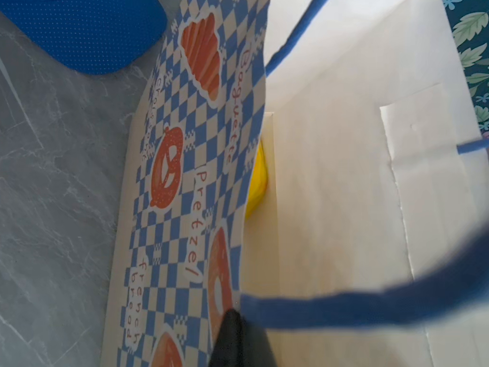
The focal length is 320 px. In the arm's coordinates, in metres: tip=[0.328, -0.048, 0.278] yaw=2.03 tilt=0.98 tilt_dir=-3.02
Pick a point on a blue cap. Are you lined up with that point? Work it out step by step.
Blue cap: at (72, 2)
Where the gripper would land, going straight down: (195, 320)
Offset right in the picture ~ -0.103 m
Offset up in the picture ~ 0.291 m
Picture right, in the arm's axes = (cos(yaw), sin(yaw)) = (cos(2.03), sin(2.03)) = (-0.443, 0.896)
Picture up, in the arm's axes = (-sin(yaw), cos(yaw)) = (-0.896, -0.443)
Move = offset right * picture right + offset up * picture up = -0.103 * (-0.443, 0.896) + 0.291 * (-0.896, -0.443) = (-0.215, -0.221) m
Goal = tip + move = (0.328, -0.048) + (-0.215, -0.221) = (0.113, -0.269) m
Length of the move = sqrt((-0.215)**2 + (-0.221)**2) = 0.308 m
Lined up (within 0.02 m)? 0.308 >= 0.02, so no
